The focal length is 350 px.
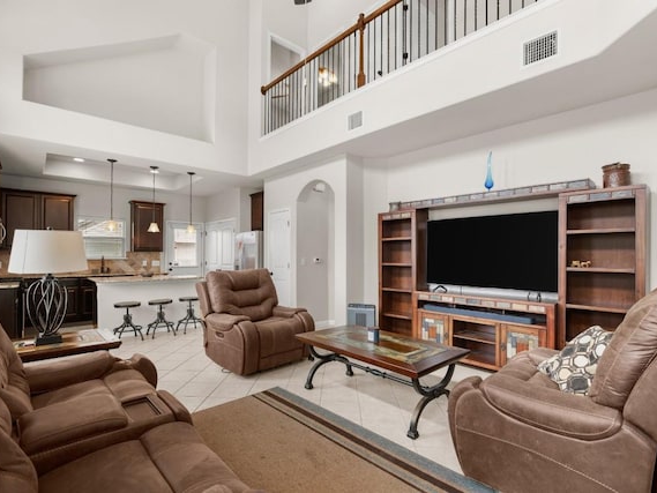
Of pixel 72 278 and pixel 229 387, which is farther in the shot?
pixel 72 278

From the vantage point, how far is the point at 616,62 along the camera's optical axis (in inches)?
116

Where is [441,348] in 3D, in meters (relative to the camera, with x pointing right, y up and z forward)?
(0.92, -0.83, 2.91)

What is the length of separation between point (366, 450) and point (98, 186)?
7.59m

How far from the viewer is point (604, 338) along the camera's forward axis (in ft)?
7.09

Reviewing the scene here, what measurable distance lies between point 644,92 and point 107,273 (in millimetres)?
8797

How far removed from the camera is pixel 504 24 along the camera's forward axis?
10.7 feet

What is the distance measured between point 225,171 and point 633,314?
581 cm

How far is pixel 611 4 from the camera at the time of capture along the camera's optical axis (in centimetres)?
267

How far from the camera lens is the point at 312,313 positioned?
6.37m

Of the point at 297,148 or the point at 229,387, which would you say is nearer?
the point at 229,387

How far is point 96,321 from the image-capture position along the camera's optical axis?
18.4ft

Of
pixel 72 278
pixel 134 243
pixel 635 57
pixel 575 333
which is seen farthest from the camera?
pixel 134 243

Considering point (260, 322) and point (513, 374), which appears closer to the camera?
point (513, 374)

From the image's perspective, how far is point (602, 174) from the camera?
364cm

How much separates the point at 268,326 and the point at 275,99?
4.79m

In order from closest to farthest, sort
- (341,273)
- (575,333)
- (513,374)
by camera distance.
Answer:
(513,374), (575,333), (341,273)

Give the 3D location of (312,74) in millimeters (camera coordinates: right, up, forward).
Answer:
(-301, 3133, 6380)

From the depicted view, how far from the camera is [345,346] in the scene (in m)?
2.97

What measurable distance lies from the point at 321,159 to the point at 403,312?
8.74 ft

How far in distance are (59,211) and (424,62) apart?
696 cm

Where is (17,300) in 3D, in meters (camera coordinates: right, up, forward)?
(-4.77, -0.83, 5.21)

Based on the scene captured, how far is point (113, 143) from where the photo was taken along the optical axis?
5024 millimetres
